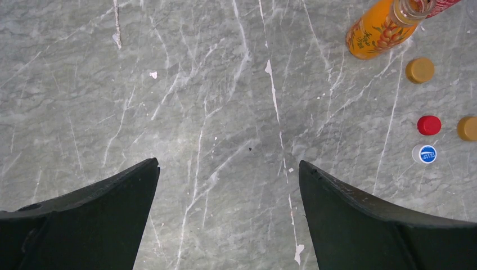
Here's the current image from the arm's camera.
- For a person standing where the camera is and facing the same way, which hand, right or left, is farther from the red cap at pixel x=430, y=125?
= left
- Sweeping right in the camera image, does the gripper travel toward or away from the red cap at pixel x=430, y=125?
= toward
